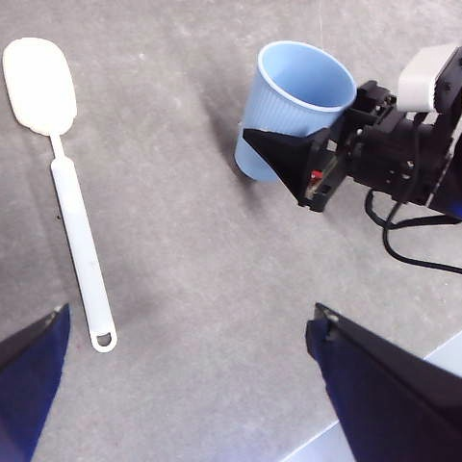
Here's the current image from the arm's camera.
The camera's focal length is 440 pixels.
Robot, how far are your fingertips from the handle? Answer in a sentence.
Measured from the fingertips, the handle is 22.8 centimeters away.

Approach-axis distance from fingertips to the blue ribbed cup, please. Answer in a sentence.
The fingertips would draw level with the blue ribbed cup after a forward move of 31.1 centimeters.

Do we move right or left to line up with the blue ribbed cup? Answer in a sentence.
Aligning the TCP with the blue ribbed cup requires a shift to the right.

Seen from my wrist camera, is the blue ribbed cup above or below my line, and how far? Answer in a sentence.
To bring the jaws onto the blue ribbed cup vertically in the wrist view, the gripper should travel 5.4 centimeters up.

